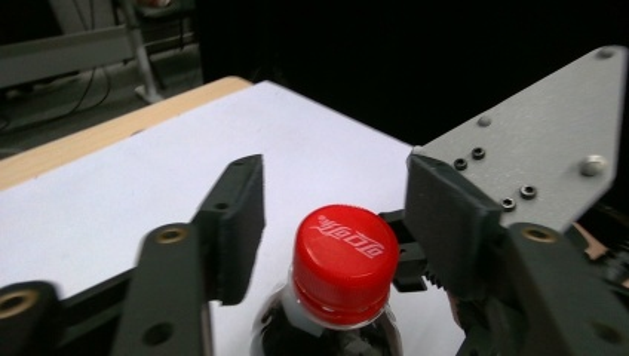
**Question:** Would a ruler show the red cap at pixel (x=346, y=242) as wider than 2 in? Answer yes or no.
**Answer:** No

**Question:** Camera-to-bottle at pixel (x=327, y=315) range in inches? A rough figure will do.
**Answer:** 4 in

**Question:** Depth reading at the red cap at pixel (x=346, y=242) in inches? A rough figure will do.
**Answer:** 4 in

